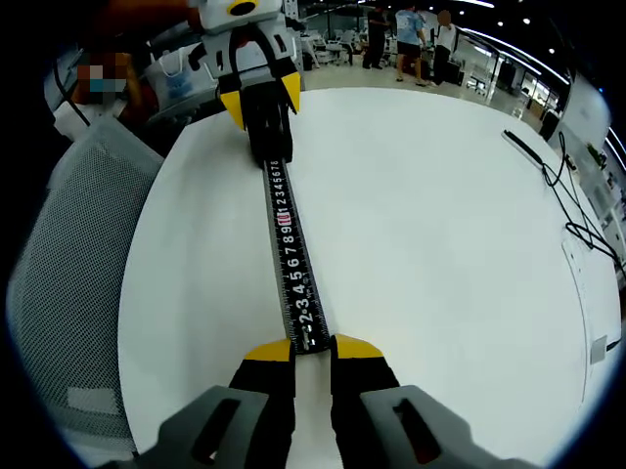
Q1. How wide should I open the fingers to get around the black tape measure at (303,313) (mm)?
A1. That'd be about 23 millimeters.

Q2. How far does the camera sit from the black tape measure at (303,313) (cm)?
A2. Looks like 12.3 centimeters.

